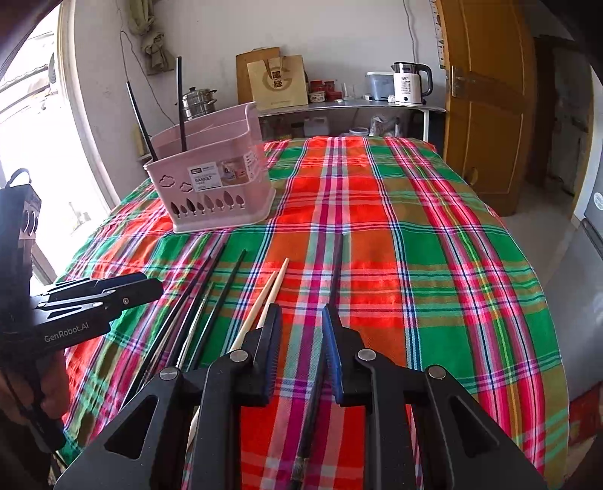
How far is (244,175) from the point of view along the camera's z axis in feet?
0.79

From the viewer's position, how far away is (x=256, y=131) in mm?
255

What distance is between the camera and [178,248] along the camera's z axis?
0.27m

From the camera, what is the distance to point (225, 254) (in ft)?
0.80

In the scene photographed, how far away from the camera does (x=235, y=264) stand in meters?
0.23

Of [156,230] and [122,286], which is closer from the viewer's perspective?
[122,286]

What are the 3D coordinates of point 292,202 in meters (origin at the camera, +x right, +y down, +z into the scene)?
(-0.010, -0.066, 0.301)

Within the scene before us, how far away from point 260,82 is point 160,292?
1.31m

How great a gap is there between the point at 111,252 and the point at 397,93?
127.0 centimetres

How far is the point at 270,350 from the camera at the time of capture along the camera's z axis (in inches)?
3.37

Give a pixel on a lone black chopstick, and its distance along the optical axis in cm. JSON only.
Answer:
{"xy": [335, 271], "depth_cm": 20.0}

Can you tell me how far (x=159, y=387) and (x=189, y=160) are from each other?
240 millimetres

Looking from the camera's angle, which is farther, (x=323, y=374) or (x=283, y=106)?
(x=283, y=106)

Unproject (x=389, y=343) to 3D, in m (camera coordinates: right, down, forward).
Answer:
(0.062, 0.063, 0.145)

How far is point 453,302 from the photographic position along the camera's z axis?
6.14 inches

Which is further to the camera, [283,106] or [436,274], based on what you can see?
[283,106]

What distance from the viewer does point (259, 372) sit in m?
0.07

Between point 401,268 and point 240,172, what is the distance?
7.56 inches
